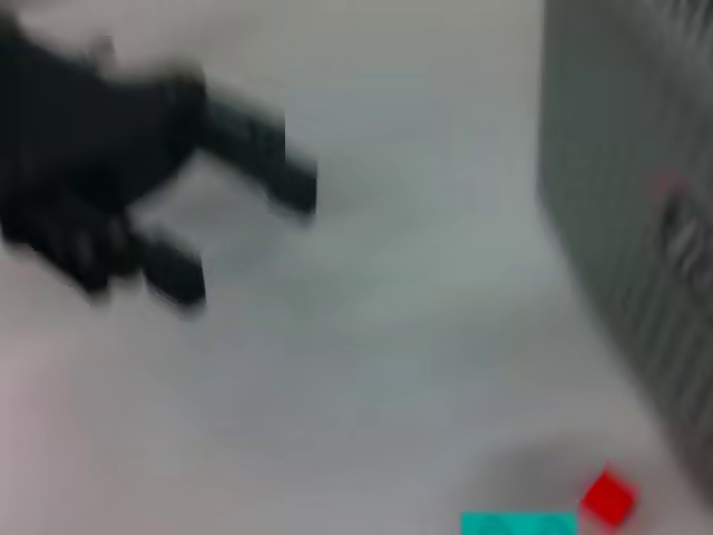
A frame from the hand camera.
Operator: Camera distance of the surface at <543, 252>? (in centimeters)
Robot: 35.2
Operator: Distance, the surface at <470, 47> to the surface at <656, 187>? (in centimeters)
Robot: 25.9
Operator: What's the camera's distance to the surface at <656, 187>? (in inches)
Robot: 9.1
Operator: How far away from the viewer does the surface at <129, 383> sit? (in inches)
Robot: 13.7
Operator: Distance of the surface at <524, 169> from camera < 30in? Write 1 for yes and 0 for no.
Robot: 1
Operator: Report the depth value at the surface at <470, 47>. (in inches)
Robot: 18.0
